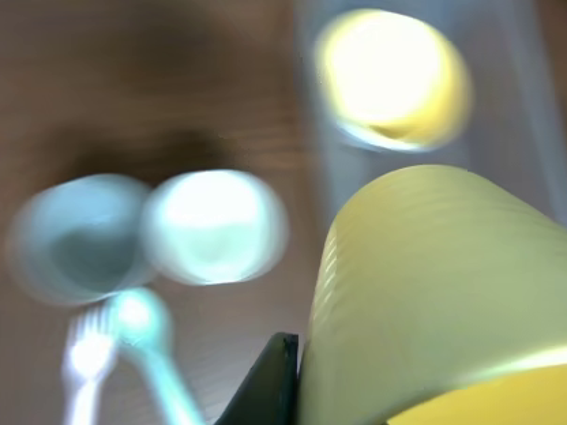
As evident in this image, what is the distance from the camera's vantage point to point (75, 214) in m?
0.299

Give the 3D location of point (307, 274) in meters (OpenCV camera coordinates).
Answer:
(0.021, 0.055, 0.394)

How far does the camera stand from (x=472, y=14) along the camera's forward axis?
476mm

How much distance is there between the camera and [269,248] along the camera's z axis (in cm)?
39.0

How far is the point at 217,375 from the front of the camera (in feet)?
1.203

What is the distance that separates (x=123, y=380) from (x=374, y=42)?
1.114 feet

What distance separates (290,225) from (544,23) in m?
0.393

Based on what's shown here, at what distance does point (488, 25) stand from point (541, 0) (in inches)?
3.56

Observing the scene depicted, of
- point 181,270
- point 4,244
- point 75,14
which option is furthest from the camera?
point 75,14

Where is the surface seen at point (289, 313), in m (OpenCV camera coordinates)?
(0.006, 0.088, 0.387)

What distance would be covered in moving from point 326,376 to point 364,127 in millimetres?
327

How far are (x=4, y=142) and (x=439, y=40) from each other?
37.2cm

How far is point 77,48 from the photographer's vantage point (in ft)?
1.224

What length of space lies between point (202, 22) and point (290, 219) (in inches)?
7.80

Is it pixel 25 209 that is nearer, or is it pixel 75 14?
pixel 25 209

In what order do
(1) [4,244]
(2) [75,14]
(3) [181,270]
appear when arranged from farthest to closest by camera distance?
(2) [75,14] > (1) [4,244] > (3) [181,270]

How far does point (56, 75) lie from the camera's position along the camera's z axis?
1.203ft

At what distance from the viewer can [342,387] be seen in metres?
0.066

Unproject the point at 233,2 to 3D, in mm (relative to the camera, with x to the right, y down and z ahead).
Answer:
(-47, -198, 411)

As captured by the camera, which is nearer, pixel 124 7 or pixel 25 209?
pixel 25 209

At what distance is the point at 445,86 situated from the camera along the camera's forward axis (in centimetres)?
37.9

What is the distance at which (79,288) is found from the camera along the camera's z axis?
289 millimetres

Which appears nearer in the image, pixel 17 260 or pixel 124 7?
pixel 17 260
